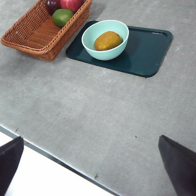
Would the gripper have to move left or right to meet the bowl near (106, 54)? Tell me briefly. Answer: That's right.
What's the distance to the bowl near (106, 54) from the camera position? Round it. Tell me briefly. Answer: Around 18 in.
